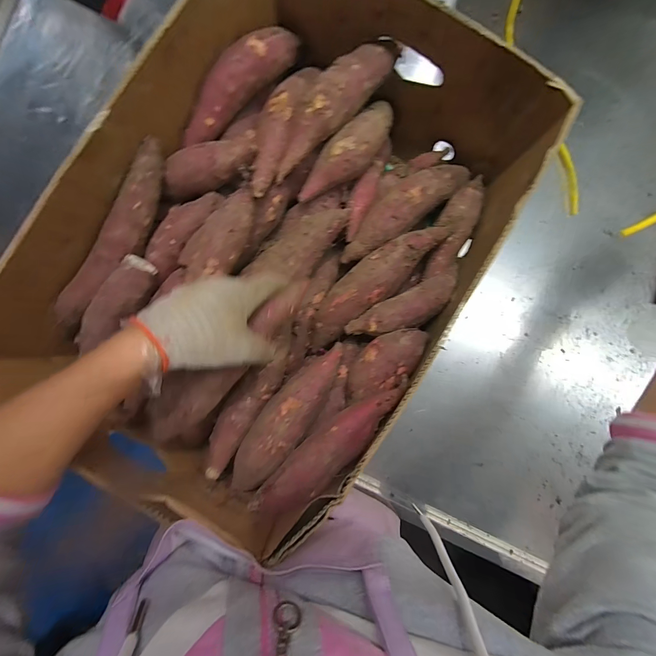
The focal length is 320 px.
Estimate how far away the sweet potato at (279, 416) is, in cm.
35.7
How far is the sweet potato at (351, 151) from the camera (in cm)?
39.1
